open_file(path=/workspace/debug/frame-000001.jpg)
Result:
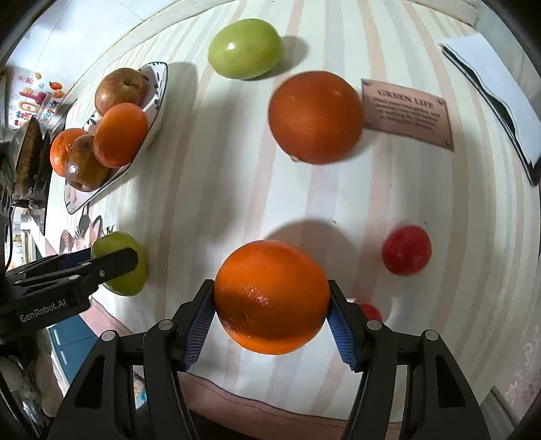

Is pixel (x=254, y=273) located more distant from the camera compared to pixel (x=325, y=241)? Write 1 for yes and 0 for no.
0
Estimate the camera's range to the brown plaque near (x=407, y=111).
The depth of the brown plaque near (x=407, y=111) is 0.108 m.
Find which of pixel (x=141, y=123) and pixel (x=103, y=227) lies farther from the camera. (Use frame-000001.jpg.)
In terms of distance to the camera, between pixel (x=141, y=123) and pixel (x=103, y=227) the larger belongs to pixel (x=103, y=227).
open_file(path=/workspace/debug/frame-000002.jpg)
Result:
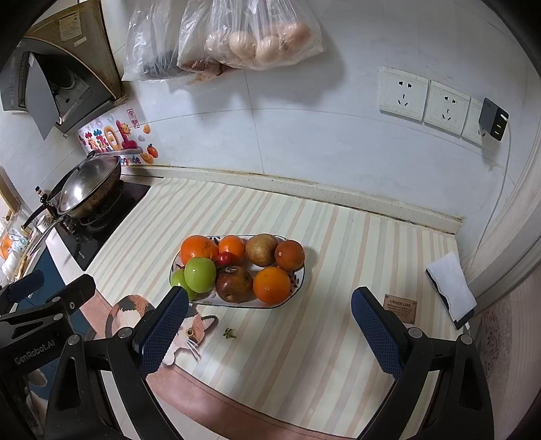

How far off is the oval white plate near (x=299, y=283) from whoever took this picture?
Seen from the camera, the oval white plate near (x=299, y=283) lies at a depth of 0.360 m.
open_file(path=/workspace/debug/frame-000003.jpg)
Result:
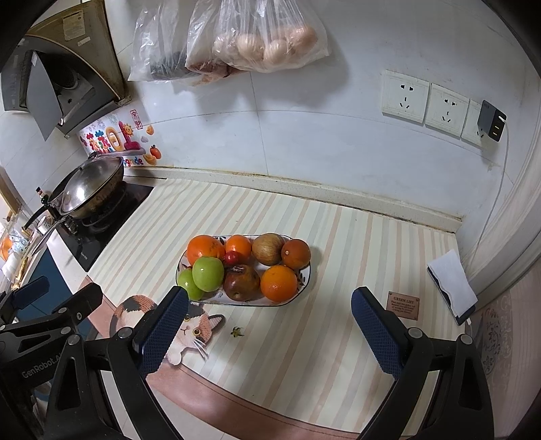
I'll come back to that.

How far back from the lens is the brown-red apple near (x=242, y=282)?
The image puts the brown-red apple near (x=242, y=282) at a depth of 0.336 m.
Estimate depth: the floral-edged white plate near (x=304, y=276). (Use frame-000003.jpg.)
The distance from the camera to the floral-edged white plate near (x=304, y=276) is 0.377 m.
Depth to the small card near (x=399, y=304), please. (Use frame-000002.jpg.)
The small card near (x=399, y=304) appears at a camera distance of 0.321 m.
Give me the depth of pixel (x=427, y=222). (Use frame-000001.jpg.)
Along the camera's viewing axis, pixel (x=427, y=222) is 0.105 m out.
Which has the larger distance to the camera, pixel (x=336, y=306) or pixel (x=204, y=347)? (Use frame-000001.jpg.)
From the camera's viewpoint, the farther of pixel (x=336, y=306) and pixel (x=204, y=347) is pixel (x=204, y=347).
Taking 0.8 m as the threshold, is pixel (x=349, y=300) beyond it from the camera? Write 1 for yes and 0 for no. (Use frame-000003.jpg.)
0
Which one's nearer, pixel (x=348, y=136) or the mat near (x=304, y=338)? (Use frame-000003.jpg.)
From the camera's viewpoint, the closer of pixel (x=348, y=136) and the mat near (x=304, y=338) is the mat near (x=304, y=338).
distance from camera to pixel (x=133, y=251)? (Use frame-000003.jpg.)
The range from the camera to pixel (x=133, y=251) is 0.503 m.
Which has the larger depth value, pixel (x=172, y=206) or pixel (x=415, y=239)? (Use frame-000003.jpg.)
Between pixel (x=172, y=206) and pixel (x=415, y=239), the object deeper in the scene is pixel (x=172, y=206).
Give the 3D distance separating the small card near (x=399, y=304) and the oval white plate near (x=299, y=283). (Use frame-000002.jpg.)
The direct distance between the small card near (x=399, y=304) and the oval white plate near (x=299, y=283) works out to 0.204 m.
